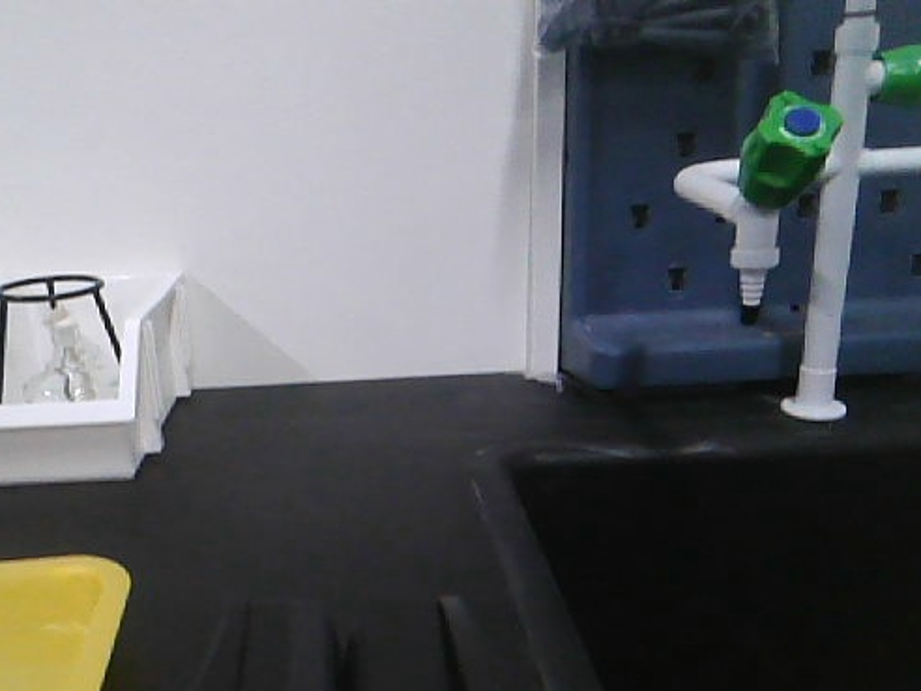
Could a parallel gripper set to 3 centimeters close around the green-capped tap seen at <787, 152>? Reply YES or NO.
NO
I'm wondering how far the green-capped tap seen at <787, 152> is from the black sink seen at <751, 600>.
34 centimeters
